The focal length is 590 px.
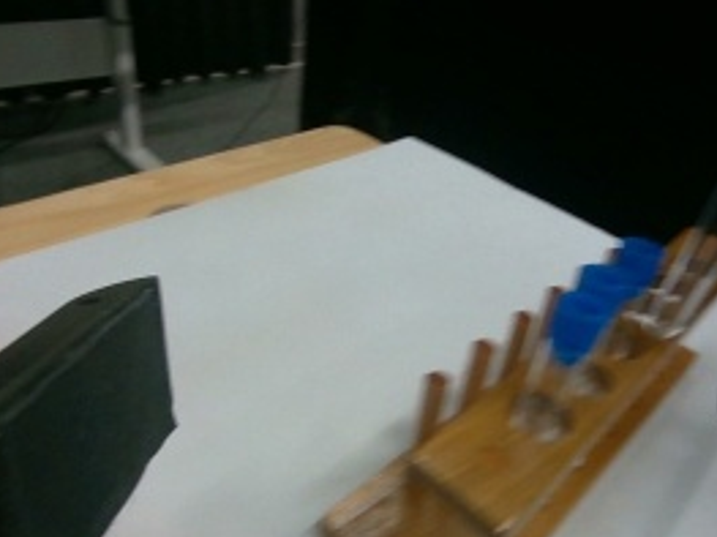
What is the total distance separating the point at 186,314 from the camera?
0.345m

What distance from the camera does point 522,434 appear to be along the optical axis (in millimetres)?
186

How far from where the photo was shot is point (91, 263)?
375 mm

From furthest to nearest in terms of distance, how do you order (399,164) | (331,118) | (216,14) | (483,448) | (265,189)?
(216,14) > (331,118) > (399,164) > (265,189) > (483,448)

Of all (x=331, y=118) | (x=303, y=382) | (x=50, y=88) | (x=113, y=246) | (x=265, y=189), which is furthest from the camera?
(x=50, y=88)

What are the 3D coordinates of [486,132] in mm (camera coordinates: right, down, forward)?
(252, -267, 1155)

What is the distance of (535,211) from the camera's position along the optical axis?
50.3 cm

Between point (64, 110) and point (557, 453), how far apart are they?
7.290ft

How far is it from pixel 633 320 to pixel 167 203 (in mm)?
371

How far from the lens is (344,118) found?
154.8 cm

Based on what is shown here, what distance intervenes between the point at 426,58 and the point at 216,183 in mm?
869

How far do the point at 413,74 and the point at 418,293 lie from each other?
40.44 inches

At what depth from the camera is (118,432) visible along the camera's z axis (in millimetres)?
75

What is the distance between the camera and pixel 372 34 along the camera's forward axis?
1388mm

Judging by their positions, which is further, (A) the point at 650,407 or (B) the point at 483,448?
(A) the point at 650,407

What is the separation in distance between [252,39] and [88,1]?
0.697m

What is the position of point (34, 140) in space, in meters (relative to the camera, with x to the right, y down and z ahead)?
(-0.982, -0.389, 1.852)

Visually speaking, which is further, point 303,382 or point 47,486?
point 303,382

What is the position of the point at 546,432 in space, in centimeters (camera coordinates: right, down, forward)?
(6.3, 5.4, 19.2)

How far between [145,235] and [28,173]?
1520 mm

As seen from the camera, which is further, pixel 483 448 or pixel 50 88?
pixel 50 88

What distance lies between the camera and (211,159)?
55.5cm

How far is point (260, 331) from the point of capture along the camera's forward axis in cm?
34.1
